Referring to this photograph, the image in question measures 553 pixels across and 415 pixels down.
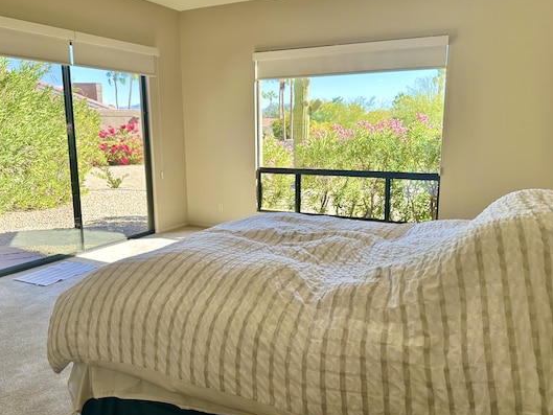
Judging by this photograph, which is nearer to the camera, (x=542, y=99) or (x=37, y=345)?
(x=37, y=345)

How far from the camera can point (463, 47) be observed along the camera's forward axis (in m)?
3.91

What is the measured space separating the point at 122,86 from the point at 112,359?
3.92m

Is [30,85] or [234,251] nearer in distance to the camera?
[234,251]

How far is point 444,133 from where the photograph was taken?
4103mm

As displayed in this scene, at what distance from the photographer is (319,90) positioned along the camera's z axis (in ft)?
15.3

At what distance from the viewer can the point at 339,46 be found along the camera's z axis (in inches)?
171

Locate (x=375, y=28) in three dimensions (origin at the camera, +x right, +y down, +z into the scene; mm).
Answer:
(996, -1790, 4202)

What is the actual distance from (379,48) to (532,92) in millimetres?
1446

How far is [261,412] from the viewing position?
50.6 inches

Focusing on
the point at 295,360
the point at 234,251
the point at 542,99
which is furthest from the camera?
the point at 542,99

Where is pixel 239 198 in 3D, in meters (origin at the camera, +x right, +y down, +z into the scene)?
(-0.46, -0.12, 5.30)

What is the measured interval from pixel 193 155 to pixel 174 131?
40cm

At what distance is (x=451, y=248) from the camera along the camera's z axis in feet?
4.29

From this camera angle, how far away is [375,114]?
14.5ft

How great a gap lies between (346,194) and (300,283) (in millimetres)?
3331

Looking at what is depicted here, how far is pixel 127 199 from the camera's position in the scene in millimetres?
4972

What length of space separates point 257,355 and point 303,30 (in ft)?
13.3

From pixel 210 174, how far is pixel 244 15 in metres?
1.94

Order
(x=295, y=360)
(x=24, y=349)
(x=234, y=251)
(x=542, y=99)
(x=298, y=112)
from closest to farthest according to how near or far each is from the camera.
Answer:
1. (x=295, y=360)
2. (x=234, y=251)
3. (x=24, y=349)
4. (x=542, y=99)
5. (x=298, y=112)

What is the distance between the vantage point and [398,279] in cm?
138

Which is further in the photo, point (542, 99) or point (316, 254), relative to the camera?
point (542, 99)

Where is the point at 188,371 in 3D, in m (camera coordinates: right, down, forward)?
(-0.29, 0.54, 1.37)
